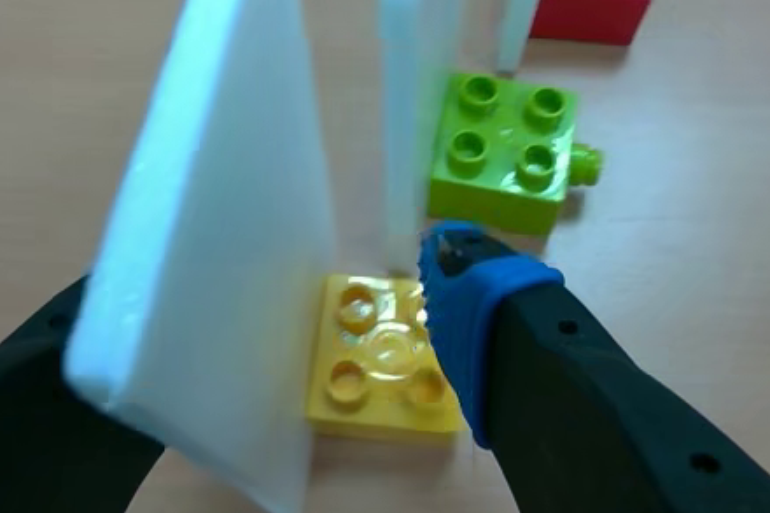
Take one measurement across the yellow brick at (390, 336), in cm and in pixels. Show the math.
Real size ≈ 3.6 cm
Opposite edges: (384, 436), (394, 279)
Size in the image = √((394 − 384)² + (436 − 279)²) = 157 px
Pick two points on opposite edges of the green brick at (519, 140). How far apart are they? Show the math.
Real size ≈ 3.8 cm
Opposite edges: (504, 230), (530, 84)
Size in the image = √((530 − 504)² + (230 − 84)²) = 148 px
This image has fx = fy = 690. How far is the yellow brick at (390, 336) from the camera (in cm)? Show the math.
Distance = focal length × real size / size in the image = 690 × 3.6 / 157 = 15.8 cm
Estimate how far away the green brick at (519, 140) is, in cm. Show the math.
Distance = focal length × real size / size in the image = 690 × 3.8 / 148 = 17.7 cm
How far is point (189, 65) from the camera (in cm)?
7.7
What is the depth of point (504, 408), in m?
0.101
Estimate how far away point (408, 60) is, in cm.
10.2
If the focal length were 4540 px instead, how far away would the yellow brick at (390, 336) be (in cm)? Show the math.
Distance = focal length × real size / size in the image = 4540 × 3.6 / 157 = 104.1 cm
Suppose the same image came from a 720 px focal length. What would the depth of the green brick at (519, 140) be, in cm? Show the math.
Distance = focal length × real size / size in the image = 720 × 3.8 / 148 = 18.5 cm
